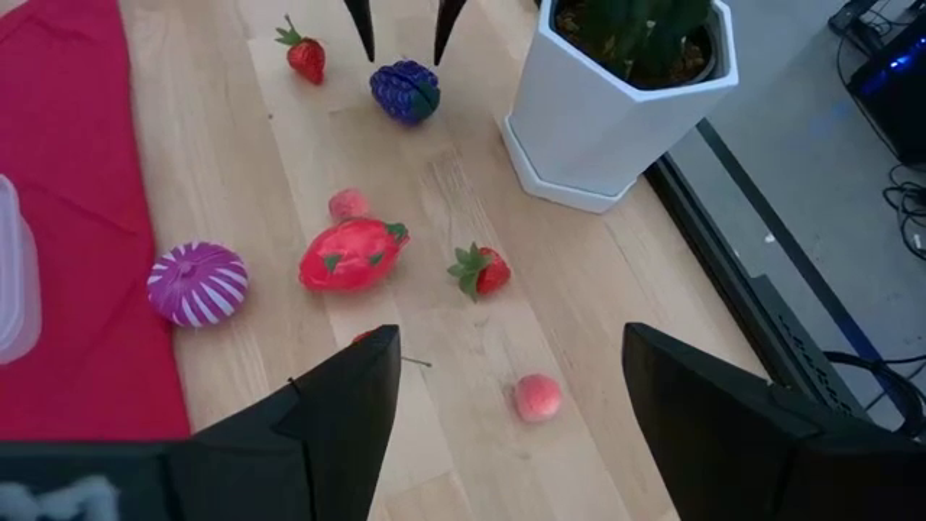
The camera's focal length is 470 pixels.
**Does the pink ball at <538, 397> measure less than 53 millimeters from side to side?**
Yes

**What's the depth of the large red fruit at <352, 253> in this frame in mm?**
300 millimeters

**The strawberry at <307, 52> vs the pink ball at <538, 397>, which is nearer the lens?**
The pink ball

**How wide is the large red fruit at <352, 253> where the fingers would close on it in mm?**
60 millimeters

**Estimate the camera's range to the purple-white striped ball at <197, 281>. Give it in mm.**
278 millimeters

